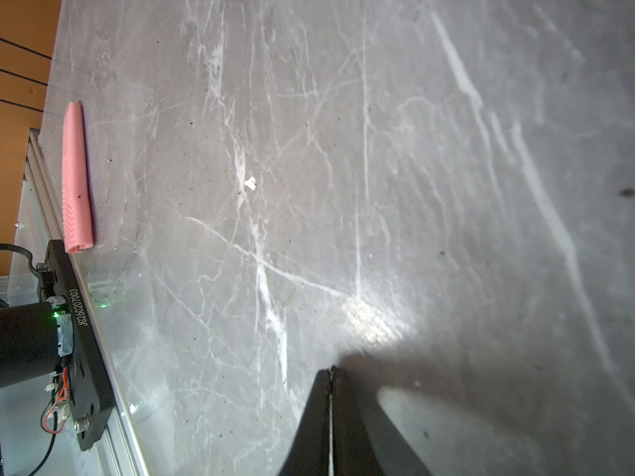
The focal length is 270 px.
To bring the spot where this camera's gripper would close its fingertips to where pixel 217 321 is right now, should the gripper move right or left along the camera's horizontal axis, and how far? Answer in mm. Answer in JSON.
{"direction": "left", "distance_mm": 56}

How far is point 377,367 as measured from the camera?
9.1cm

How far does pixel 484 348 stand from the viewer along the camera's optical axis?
7.2 cm

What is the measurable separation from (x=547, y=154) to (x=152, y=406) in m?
0.243

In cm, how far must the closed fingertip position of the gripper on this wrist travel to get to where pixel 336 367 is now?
0.6

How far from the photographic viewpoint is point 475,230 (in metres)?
0.072

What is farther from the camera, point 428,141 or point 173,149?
point 173,149

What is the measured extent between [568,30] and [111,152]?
0.940 feet

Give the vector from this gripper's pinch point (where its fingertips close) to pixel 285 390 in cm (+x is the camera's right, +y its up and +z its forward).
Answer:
(-1.7, -1.2, 2.0)

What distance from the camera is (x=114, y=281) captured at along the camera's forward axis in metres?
0.225

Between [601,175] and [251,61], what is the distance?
5.32 inches

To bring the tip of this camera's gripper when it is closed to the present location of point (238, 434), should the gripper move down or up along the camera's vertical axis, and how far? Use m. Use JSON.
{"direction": "down", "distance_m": 0.041}

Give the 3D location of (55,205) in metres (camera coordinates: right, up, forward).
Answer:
(-0.310, 0.037, 0.332)

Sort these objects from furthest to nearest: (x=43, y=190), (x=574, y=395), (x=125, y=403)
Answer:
(x=43, y=190), (x=125, y=403), (x=574, y=395)

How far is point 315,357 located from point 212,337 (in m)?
0.068

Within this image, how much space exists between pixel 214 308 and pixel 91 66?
26.9 cm

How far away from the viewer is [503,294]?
6.9 cm

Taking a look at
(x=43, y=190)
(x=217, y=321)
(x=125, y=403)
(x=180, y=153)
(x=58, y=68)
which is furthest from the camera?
(x=43, y=190)

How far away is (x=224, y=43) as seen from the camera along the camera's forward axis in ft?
0.453

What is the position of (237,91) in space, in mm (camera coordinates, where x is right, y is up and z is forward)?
(-39, 68, 132)

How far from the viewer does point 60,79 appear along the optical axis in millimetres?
319

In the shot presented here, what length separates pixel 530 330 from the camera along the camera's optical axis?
2.58 inches

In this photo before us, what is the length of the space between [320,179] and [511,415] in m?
0.088

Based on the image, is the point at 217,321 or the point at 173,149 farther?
the point at 173,149

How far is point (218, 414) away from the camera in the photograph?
144 mm

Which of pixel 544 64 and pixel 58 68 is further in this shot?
pixel 58 68

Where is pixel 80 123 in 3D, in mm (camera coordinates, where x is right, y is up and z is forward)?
(-228, 104, 267)
